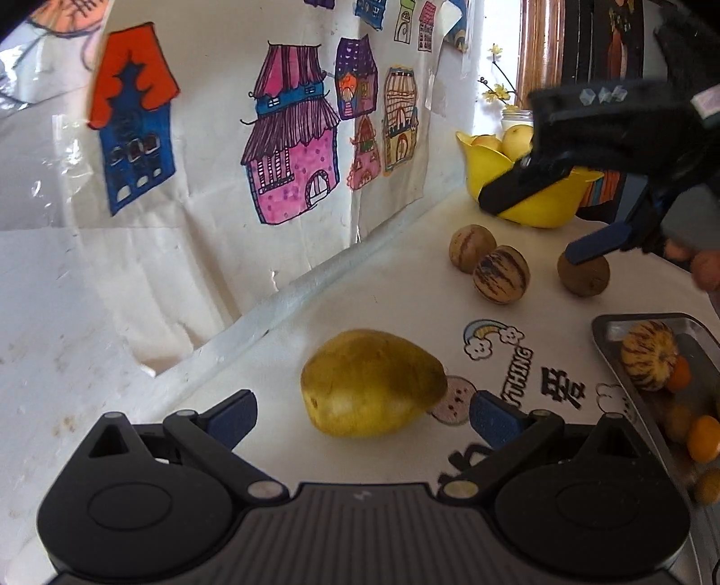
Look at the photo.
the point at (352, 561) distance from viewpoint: 40 mm
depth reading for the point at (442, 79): 329 mm
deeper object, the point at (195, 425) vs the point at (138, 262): The point at (138, 262)
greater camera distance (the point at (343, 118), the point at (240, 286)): The point at (343, 118)
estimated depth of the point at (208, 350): 184 mm
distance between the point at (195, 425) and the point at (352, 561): 67 mm
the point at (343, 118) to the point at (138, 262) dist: 159 mm
